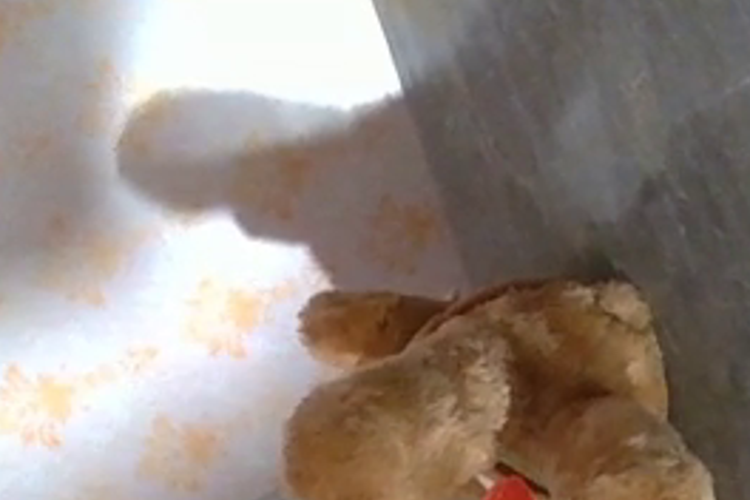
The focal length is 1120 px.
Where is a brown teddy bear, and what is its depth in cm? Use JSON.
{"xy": [532, 382], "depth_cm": 47.6}
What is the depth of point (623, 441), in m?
0.415
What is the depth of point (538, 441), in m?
0.474
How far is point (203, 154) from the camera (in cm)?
66.8
